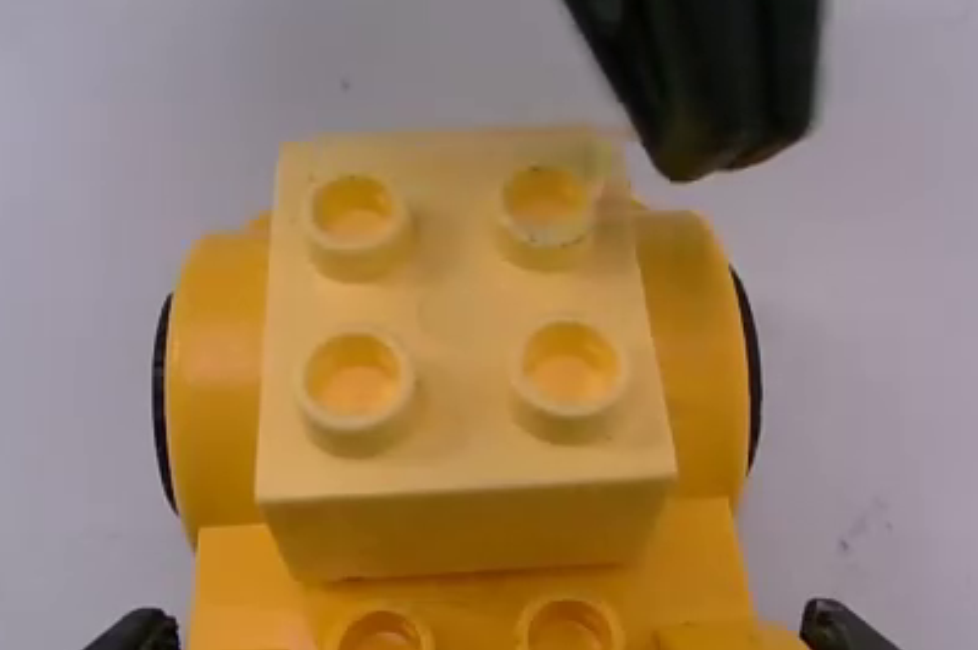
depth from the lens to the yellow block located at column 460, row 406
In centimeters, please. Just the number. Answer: 7.5
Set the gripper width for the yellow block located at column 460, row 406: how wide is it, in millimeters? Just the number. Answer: 32
